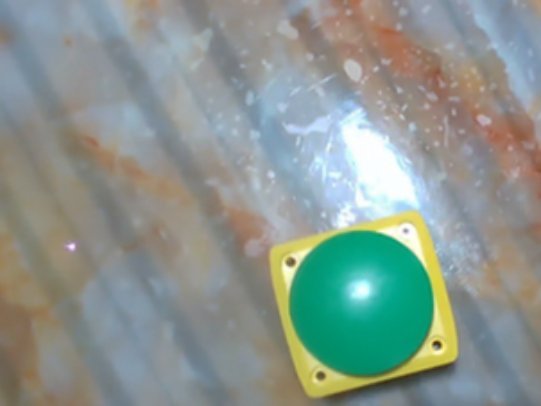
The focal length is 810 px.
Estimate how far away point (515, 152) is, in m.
0.421
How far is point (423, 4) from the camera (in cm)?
42.0
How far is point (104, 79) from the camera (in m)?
0.422
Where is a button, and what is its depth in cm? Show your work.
Location: (362, 304)
Endpoints: (361, 231), (361, 374)
Apparent size = 374 − 231 = 143 px
Actual size ≈ 5.9 cm
Depth = focal length × actual size ÷ apparent size = 810 × 5.9 ÷ 143 = 33.4 cm
